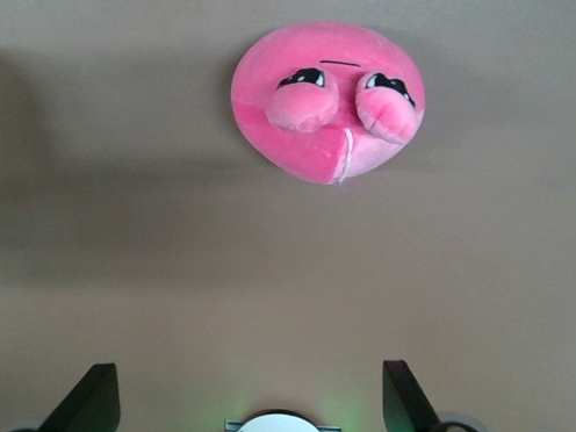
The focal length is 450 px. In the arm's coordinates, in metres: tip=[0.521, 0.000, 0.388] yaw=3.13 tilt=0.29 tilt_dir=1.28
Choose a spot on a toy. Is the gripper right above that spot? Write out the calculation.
Toy: at (328, 94)
Going straight down, the gripper lands at: (289, 156)
Gap right in the picture ≈ 0.031 m
Gap up in the picture ≈ 0.067 m
Picture right, in the arm's axes = (cos(yaw), sin(yaw)) = (cos(3.13), sin(3.13)) = (-1.000, 0.012)
Picture up, in the arm's axes = (-sin(yaw), cos(yaw)) = (-0.012, -1.000)
Move = gap right · picture right + gap up · picture up = 0.031 · (-1.000, 0.012) + 0.067 · (-0.012, -1.000) = (-0.032, -0.067) m
New position = tip + move = (0.521, 0.000) + (-0.032, -0.067) = (0.489, -0.067) m
Length of the move = √((-0.032)² + (-0.067)²) = 0.074 m
Lined up (within 0.02 m)? 0.074 ≥ 0.02, so no
